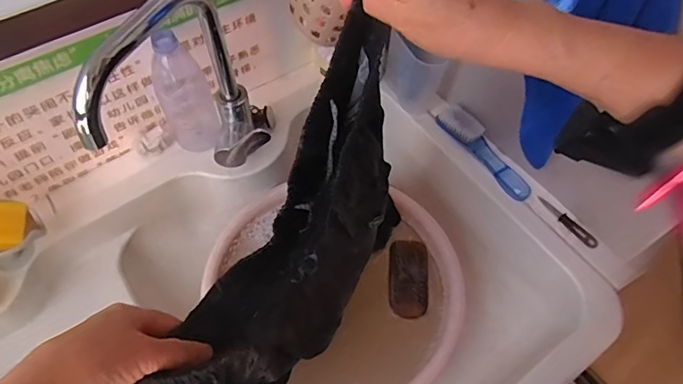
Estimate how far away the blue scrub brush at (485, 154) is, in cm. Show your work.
Edges: (441, 106), (530, 194)
Physical size across the line of sight ≈ 19.5 cm
Apparent size = √((530 - 441)² + (194 - 106)²) = 125 px
Focal length ≈ 480 px
Distance = focal length × physical size / apparent size = 480 × 19.5 / 125 = 74.9 cm
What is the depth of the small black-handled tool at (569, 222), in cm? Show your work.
Edges: (540, 197), (596, 247)
Physical size across the line of sight ≈ 11.0 cm
Apparent size = √((596 - 540)² + (247 - 197)²) = 75 px
Distance = focal length × physical size / apparent size = 480 × 11.0 / 75 = 70.4 cm
